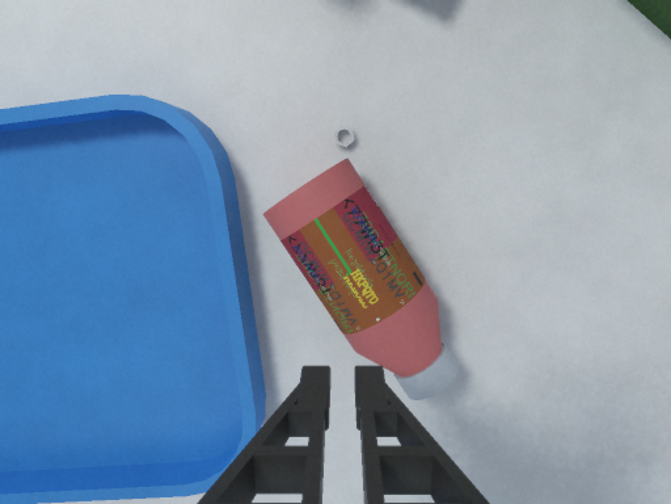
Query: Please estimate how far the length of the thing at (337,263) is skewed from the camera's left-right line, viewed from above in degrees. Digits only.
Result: 57
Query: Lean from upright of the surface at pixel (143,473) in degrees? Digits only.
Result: 0
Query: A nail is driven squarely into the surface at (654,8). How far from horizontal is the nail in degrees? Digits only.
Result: 0
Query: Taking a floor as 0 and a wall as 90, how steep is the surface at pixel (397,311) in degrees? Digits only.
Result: 17
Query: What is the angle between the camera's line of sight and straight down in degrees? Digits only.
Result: 11
